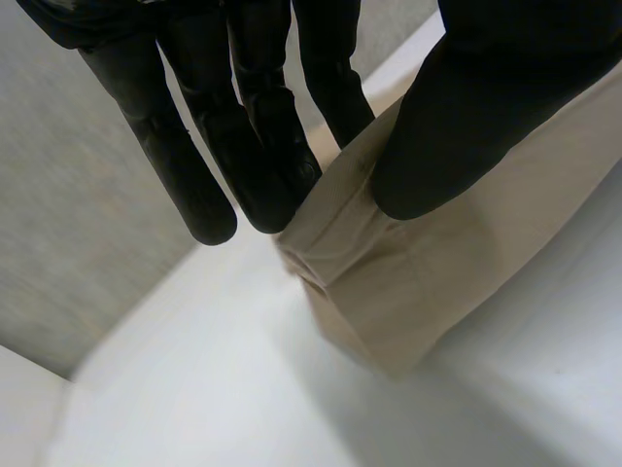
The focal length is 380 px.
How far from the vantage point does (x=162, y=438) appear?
1.127 ft

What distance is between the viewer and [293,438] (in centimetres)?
25.4

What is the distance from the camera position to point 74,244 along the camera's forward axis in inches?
23.12

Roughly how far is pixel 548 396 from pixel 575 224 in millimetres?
109

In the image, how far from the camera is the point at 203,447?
30.3 cm

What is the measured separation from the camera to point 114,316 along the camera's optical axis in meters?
0.64

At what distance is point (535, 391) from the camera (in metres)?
0.18

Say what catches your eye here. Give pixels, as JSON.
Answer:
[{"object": "cloth", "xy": [428, 263]}]

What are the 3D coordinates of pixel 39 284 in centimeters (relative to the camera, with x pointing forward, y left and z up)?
(58.0, 41.8, -7.3)

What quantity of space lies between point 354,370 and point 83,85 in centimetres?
55.1

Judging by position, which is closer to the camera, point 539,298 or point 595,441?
point 595,441

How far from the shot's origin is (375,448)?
215mm

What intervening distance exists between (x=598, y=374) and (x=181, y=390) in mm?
344

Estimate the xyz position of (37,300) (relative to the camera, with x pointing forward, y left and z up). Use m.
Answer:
(0.585, 0.425, -0.098)

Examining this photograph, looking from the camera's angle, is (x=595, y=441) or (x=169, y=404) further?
(x=169, y=404)

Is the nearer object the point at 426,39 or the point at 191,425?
the point at 191,425

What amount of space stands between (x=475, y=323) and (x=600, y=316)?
62 mm

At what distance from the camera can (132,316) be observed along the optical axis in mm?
625
